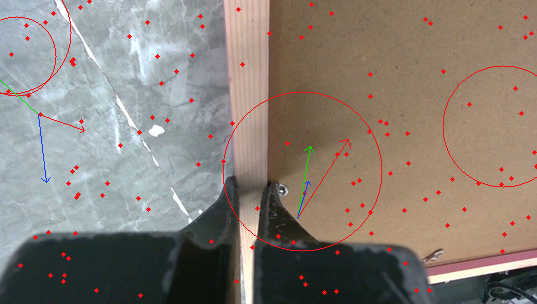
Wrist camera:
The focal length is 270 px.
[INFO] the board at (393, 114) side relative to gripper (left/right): right
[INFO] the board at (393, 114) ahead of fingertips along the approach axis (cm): 2.3
